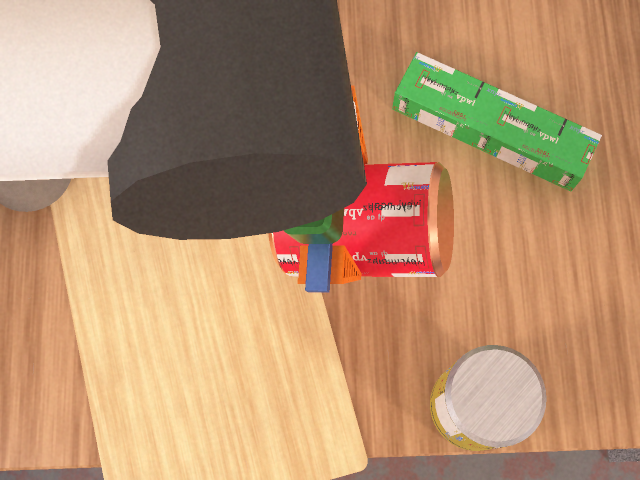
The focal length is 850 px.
### Is the box seen at (495,122) out past 2 m from the camera?
nope

### If I drew a straight line from the can seen at (488,399) to the box seen at (495,122), how long would it be in m?
0.259 m

### Compare the depth of the point at (524,405) and the point at (146,272). Which is farther?
the point at (146,272)

### Estimate the real-world distance between the point at (636,329) and the point at (26,479). Use m.
1.266 m

